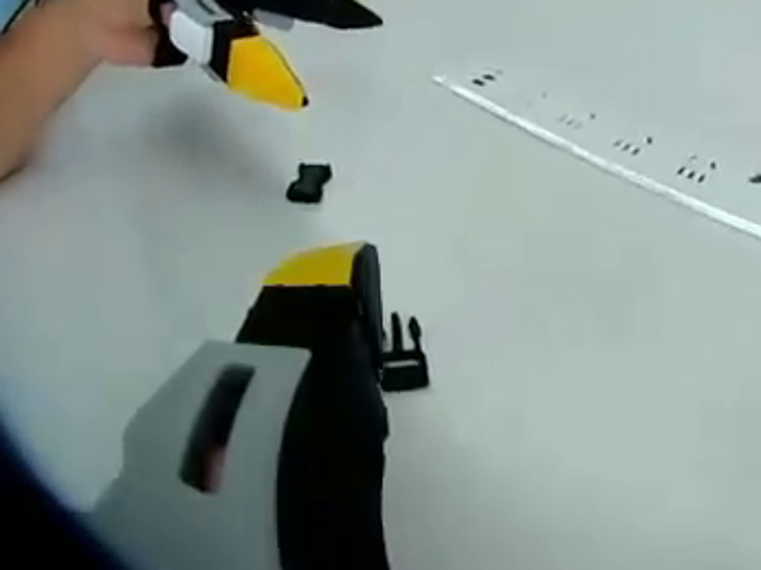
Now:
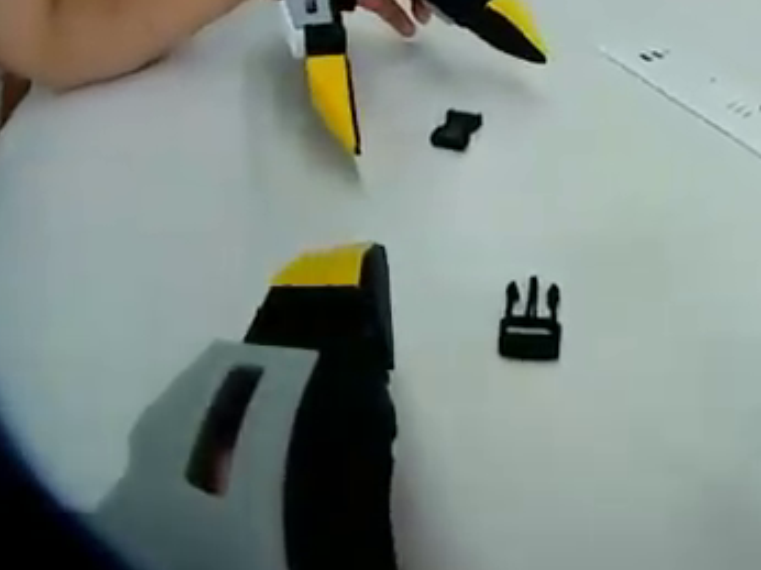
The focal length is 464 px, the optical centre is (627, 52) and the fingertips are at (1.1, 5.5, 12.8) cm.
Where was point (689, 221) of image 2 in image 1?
[531, 239]
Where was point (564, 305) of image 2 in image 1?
[425, 336]
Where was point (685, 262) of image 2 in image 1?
[532, 280]
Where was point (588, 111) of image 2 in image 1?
[429, 143]
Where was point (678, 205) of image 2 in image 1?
[519, 225]
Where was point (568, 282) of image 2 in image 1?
[428, 315]
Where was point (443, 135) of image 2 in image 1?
[297, 189]
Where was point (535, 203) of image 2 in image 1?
[389, 243]
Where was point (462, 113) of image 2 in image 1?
[313, 165]
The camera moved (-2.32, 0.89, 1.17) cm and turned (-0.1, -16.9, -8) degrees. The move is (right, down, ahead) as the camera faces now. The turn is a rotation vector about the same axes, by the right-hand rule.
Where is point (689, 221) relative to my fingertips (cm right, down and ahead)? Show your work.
In image 1: (531, 239)
Lens distortion: too large to triangulate
Depth ≈ 18.7 cm
Right of the camera ≈ 2.6 cm
Down from the camera ≈ 7.2 cm
Offset = (right, down, depth) - fingertips = (2.6, 7.2, 18.7) - (1.1, 5.5, 12.8) = (1.5, 1.7, 5.9) cm
Between the fingers? no
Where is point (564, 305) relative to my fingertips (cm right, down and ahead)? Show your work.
In image 1: (425, 336)
Lens distortion: too large to triangulate
Depth ≈ 14.3 cm
Right of the camera ≈ -2.2 cm
Down from the camera ≈ 8.8 cm
Offset = (right, down, depth) - fingertips = (-2.2, 8.8, 14.3) - (1.1, 5.5, 12.8) = (-3.3, 3.3, 1.5) cm
Between the fingers? no
